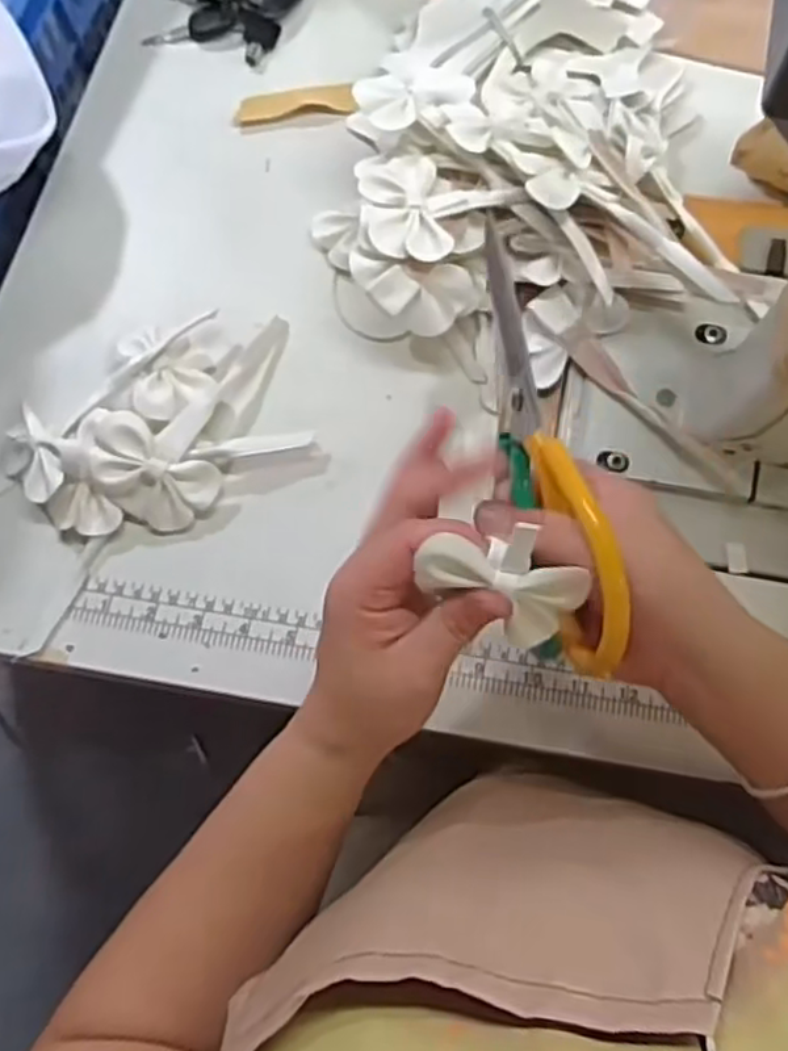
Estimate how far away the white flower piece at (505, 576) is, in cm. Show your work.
Edges: (432, 534), (572, 615)
Physical size ≈ 6.4 cm
Apparent size = √((572 - 432)² + (615 - 534)²) = 162 px
Focal length ≈ 870 px
Distance from the camera = focal length · physical size / apparent size = 870 · 6.4 / 162 = 34.4 cm
